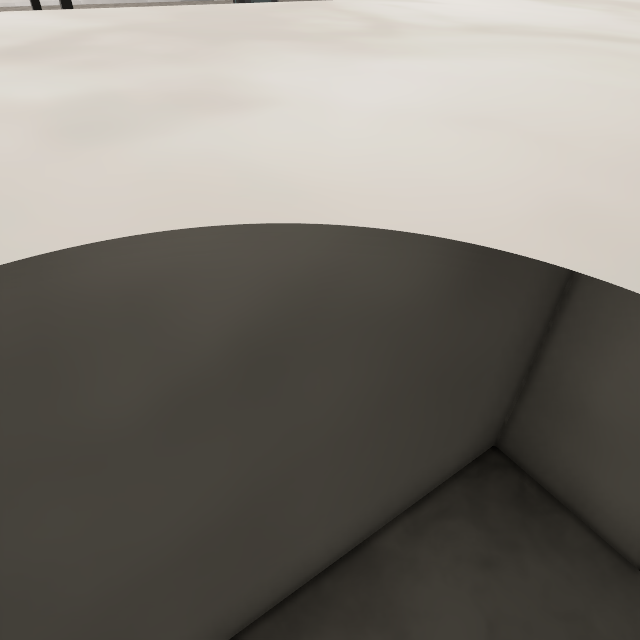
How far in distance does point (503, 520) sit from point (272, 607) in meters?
0.15

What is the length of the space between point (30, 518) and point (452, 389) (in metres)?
0.18

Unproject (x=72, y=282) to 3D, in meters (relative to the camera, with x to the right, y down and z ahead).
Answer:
(-0.047, -0.007, 0.089)

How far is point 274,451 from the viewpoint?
16.5cm

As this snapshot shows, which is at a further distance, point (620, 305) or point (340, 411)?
point (620, 305)

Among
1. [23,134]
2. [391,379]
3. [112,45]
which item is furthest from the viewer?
[391,379]

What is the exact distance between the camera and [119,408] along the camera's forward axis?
11.3 centimetres

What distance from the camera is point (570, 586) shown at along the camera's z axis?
26.4 cm

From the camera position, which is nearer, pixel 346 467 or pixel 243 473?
pixel 243 473

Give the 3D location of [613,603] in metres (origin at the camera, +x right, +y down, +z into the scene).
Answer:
(0.162, 0.157, 0.258)

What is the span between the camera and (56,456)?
109 millimetres

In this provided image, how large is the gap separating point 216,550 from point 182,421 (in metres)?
0.08

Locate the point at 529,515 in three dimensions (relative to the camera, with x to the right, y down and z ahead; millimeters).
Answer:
(133, 124, 296)

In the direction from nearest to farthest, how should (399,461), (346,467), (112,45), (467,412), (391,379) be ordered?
(112,45)
(391,379)
(346,467)
(399,461)
(467,412)

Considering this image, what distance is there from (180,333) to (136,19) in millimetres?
67

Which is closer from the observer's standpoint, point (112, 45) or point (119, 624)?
point (112, 45)

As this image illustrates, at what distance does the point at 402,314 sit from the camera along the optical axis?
165mm

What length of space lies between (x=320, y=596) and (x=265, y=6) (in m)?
0.27

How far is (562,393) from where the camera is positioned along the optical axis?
0.27 metres

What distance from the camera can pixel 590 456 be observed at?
0.27m

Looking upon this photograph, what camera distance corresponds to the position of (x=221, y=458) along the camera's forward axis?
14.8 cm

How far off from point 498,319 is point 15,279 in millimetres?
193

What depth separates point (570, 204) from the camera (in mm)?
22
